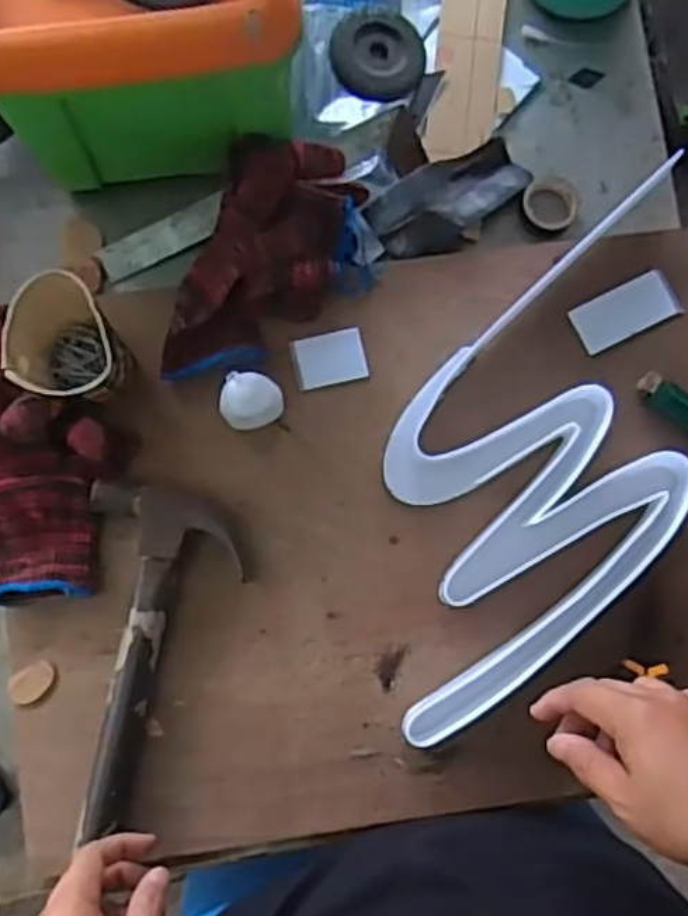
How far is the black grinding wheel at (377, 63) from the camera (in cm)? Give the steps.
Endpoints: (328, 57), (426, 57)
Actual size ~ 7.8 cm
Size in pixels = 426 - 328 = 98 px
Focal length ~ 900 px
Depth = focal length * actual size / size in pixels = 900 * 7.8 / 98 = 71.6 cm
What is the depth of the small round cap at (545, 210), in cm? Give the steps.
Endpoints: (549, 177), (549, 237)
Actual size ~ 4.8 cm
Size in pixels = 237 - 177 = 60 px
Depth = focal length * actual size / size in pixels = 900 * 4.8 / 60 = 72.0 cm
